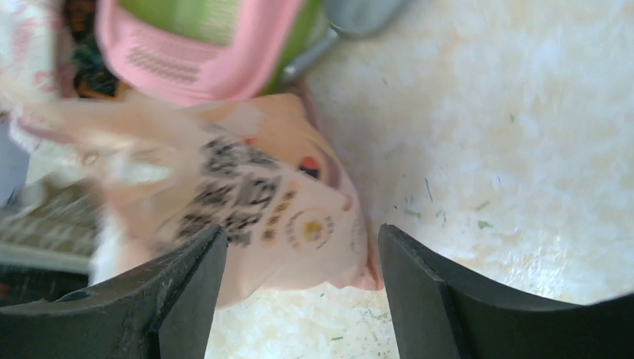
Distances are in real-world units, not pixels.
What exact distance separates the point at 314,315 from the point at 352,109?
24.4 cm

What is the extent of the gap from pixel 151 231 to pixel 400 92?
292 mm

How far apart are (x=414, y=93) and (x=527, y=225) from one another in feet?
0.56

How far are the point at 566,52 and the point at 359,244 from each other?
26.5 cm

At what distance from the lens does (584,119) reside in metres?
0.31

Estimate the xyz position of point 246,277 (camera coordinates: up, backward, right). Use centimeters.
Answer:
(-7.1, -24.6, -5.1)

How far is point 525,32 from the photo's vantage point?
1.099 ft

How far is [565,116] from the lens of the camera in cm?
31.7

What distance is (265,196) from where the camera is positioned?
23.4cm

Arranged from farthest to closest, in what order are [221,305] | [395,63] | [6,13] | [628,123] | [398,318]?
[6,13] > [395,63] > [628,123] > [221,305] > [398,318]

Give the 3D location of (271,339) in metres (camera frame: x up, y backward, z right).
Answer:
(-0.199, -0.421, -0.057)

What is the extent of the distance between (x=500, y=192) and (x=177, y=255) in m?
0.32

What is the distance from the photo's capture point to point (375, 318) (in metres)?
0.37

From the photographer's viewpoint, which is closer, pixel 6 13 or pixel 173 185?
pixel 173 185

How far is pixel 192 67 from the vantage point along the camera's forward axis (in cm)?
38.2

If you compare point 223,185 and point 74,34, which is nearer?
point 223,185

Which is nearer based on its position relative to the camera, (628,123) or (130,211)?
(130,211)

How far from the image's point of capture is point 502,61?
0.34 metres

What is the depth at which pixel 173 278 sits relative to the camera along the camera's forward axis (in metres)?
0.09

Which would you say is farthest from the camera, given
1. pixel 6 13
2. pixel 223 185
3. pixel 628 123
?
pixel 6 13

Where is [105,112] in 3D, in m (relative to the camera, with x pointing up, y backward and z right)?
(0.035, -0.180, -0.113)

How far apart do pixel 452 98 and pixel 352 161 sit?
4.89 inches

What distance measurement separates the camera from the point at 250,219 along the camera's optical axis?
233 mm
